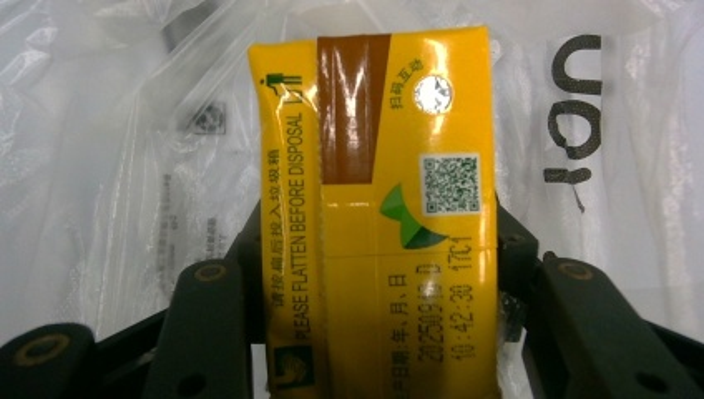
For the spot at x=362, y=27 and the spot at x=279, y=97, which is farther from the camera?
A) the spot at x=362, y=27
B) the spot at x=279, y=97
A
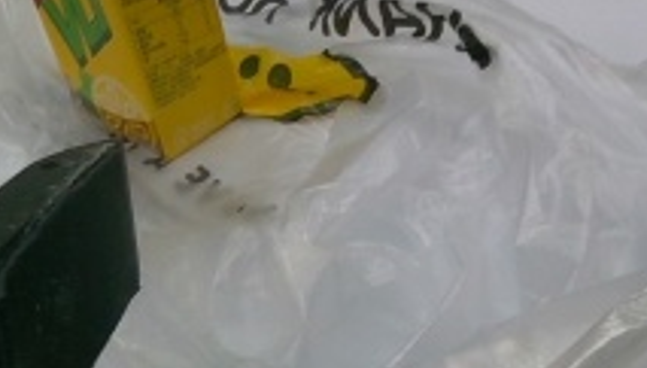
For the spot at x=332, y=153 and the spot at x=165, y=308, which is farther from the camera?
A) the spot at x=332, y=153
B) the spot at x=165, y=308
A
